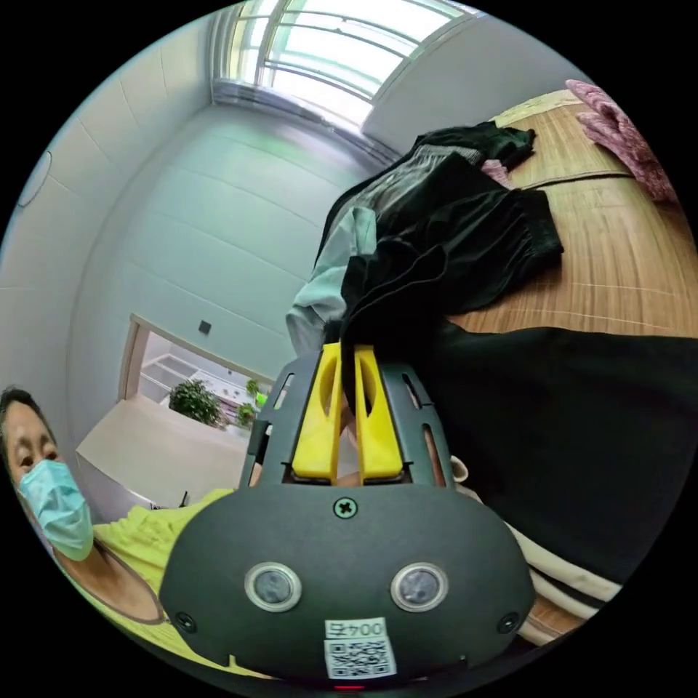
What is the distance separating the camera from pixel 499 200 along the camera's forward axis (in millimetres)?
307

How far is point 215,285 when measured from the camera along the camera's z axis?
1.821 m

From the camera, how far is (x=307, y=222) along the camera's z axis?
6.622 feet

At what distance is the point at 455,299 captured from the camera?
0.445 m

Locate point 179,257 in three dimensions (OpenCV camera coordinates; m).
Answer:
(-1.872, -1.076, 1.608)

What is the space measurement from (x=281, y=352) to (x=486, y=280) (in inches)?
84.54

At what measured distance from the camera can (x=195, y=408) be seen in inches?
101.62

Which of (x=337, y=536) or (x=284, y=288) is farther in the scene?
(x=284, y=288)

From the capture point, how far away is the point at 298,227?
1.996m

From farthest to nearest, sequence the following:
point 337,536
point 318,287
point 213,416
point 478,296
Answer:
point 213,416
point 318,287
point 478,296
point 337,536

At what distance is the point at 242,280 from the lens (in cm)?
191.1

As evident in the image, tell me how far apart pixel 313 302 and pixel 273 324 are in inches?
65.30

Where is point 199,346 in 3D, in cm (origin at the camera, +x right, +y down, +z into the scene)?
(-165.9, -9.6, 188.0)

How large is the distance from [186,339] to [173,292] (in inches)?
21.43

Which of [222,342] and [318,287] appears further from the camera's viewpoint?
[222,342]

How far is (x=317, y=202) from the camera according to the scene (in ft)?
6.576

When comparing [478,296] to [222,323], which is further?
[222,323]

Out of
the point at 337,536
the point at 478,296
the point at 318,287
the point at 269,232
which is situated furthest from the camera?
the point at 269,232

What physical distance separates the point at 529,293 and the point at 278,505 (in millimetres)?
481

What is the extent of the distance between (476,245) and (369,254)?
0.295 metres

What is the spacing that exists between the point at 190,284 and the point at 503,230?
254.2 centimetres

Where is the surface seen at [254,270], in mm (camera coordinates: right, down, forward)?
(-1024, -910, 1935)

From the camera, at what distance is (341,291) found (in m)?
0.587
